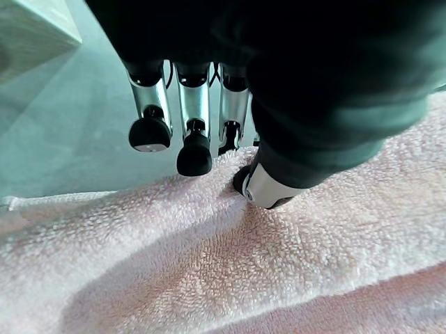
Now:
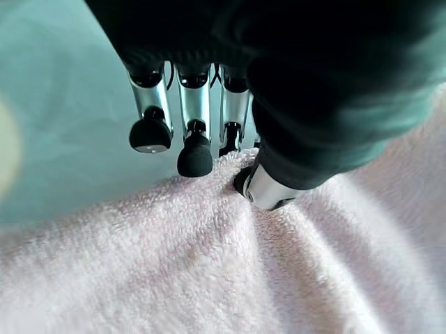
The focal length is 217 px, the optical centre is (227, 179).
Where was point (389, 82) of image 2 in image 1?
on the gripper
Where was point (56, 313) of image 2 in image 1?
out of view
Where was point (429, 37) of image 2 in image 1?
on the gripper
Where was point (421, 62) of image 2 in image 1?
on the gripper
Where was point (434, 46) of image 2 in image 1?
on the gripper
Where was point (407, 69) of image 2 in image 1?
on the gripper
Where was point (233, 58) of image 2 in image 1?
on the gripper
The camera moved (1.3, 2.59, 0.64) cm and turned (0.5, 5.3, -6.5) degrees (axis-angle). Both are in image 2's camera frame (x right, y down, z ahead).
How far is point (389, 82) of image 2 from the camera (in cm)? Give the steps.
In image 1: it moves with the camera, so can't triangulate
Estimated depth: about 4.6 cm
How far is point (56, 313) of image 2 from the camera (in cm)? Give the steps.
In image 1: out of view, so can't triangulate
Estimated depth: about 11.6 cm
